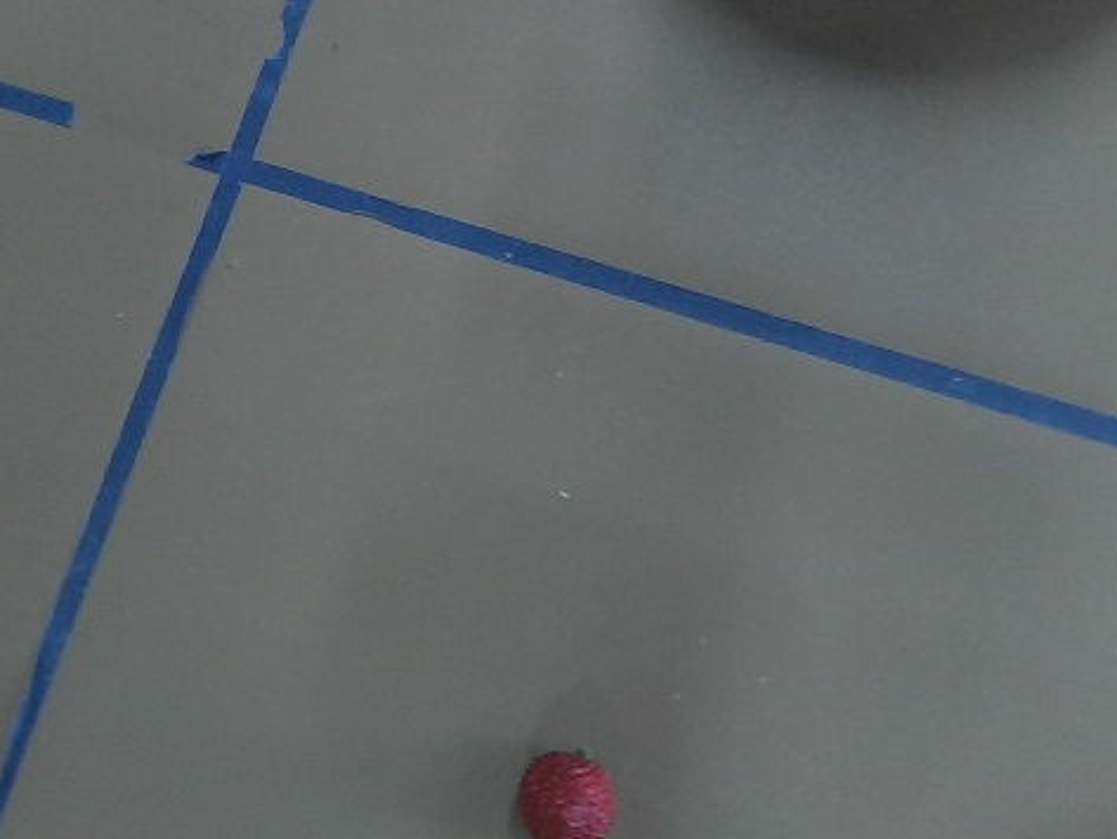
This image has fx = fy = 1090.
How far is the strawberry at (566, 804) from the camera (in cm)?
34.9
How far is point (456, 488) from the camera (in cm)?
39.2
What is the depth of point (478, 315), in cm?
40.2
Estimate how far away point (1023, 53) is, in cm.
39.9
